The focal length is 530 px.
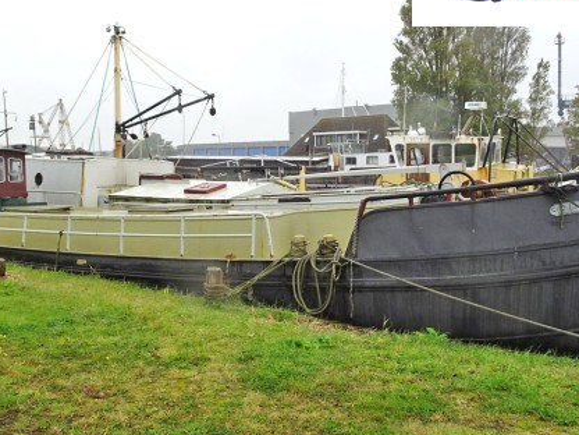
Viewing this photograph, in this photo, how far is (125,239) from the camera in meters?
10.5

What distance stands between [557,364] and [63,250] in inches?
376

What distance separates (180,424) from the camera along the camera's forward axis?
372 cm

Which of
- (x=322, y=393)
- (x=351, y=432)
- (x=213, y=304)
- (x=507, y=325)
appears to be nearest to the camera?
(x=351, y=432)

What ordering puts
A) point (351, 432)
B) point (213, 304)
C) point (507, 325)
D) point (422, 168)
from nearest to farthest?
point (351, 432), point (507, 325), point (213, 304), point (422, 168)

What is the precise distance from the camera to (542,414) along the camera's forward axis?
392 cm

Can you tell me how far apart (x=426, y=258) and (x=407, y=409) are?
11.3ft

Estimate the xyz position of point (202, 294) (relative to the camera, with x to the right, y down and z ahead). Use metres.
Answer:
(-1.53, 1.35, 9.41)

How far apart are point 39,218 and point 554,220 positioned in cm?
1016

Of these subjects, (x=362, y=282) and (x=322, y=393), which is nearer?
(x=322, y=393)

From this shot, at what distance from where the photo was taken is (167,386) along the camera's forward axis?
4369 millimetres

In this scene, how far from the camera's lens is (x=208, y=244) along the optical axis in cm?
966

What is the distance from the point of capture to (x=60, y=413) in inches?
152

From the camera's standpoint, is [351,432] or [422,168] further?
[422,168]

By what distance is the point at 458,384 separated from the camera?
14.6 ft

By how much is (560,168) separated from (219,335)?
608cm

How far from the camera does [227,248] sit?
9.50 metres

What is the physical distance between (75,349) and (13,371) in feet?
2.31

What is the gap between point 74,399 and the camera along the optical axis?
4088 mm

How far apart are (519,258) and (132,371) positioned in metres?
4.71

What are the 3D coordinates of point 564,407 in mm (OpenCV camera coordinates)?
(2064, 1425, 4051)

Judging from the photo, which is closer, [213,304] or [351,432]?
[351,432]

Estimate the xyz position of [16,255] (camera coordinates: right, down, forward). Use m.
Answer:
(-6.10, 0.85, 11.93)
